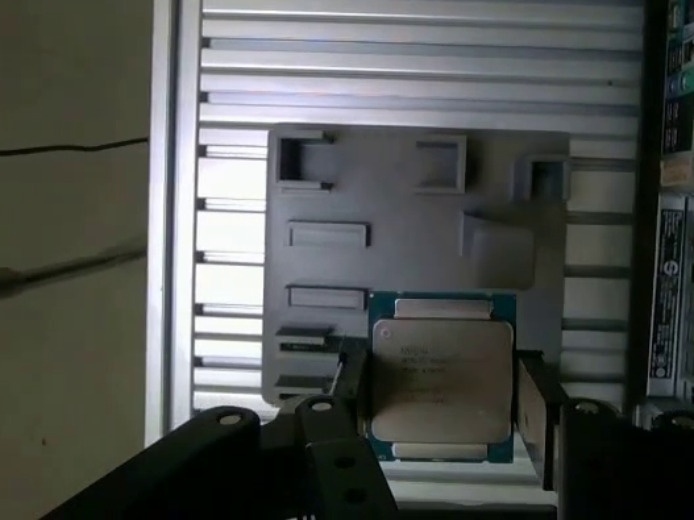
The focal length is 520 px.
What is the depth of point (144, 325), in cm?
122.5
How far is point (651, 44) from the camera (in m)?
0.354
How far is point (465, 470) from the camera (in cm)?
39.2
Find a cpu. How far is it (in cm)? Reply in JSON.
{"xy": [440, 374], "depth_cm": 15.7}
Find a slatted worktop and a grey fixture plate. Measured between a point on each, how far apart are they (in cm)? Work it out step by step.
Slatted worktop: pixel (414, 20), depth ≈ 37.7 cm
Grey fixture plate: pixel (414, 224), depth ≈ 37.6 cm
Difference in the image plane ≈ 14.8 cm
Depth difference = 37.7 − 37.6 = 0.1 cm
Total distance = √(difference in the image plane² + depth difference²) = √(14.8² + 0.1²) = 14.8 cm
